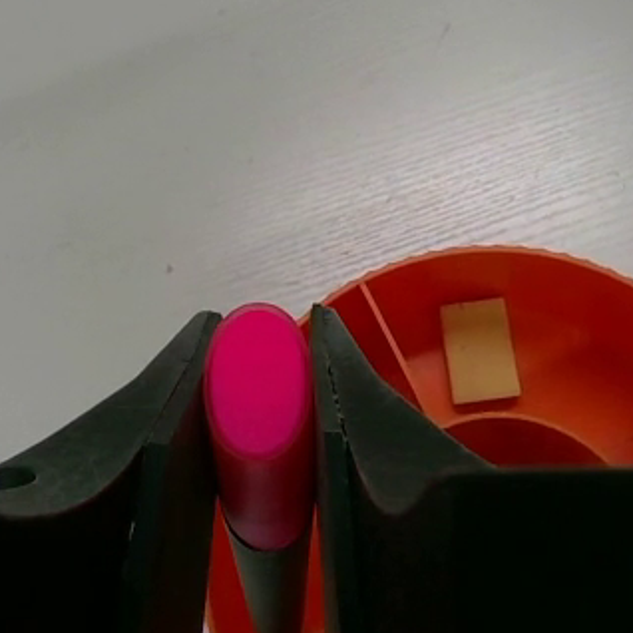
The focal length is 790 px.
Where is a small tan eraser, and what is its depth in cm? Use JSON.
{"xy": [476, 341], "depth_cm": 25.5}
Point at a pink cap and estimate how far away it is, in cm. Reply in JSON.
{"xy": [259, 399], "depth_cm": 9.9}
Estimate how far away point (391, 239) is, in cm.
30.9
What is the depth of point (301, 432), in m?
0.09
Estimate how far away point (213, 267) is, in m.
0.32
